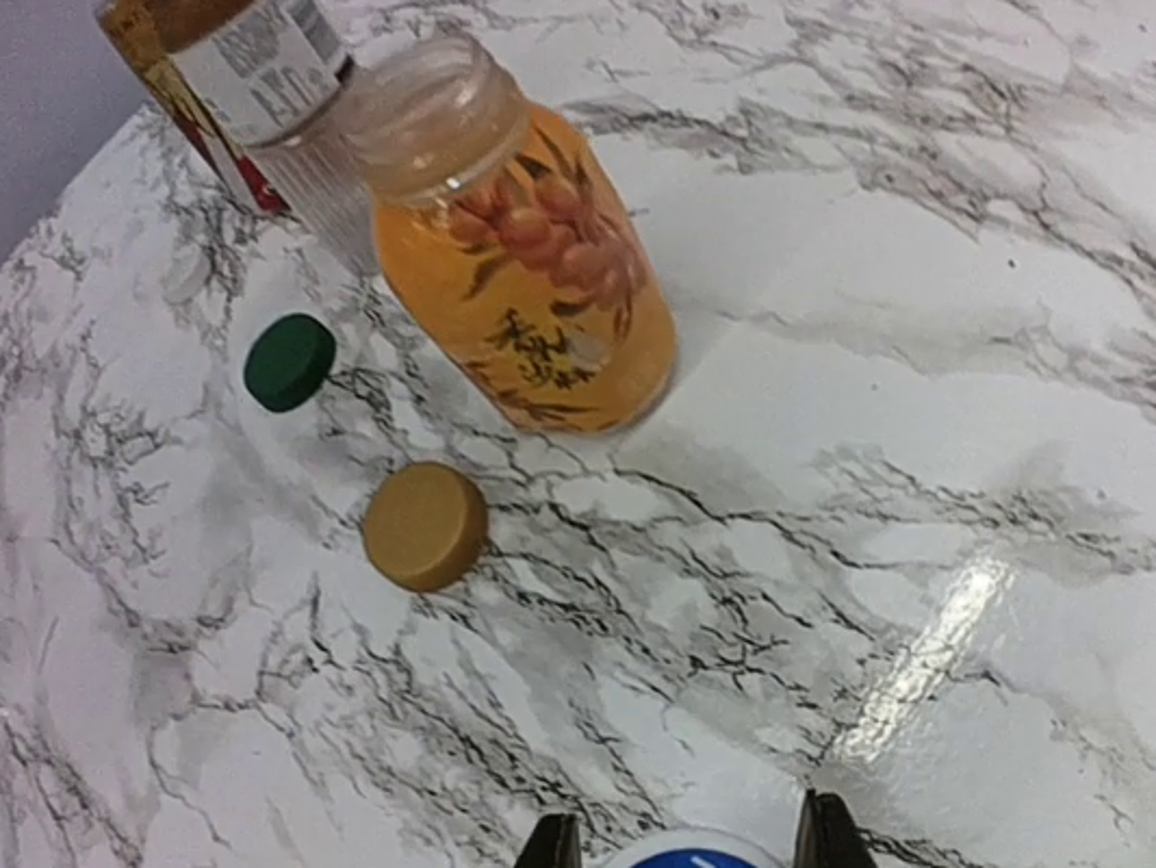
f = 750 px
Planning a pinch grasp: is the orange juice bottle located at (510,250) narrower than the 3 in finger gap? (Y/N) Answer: Y
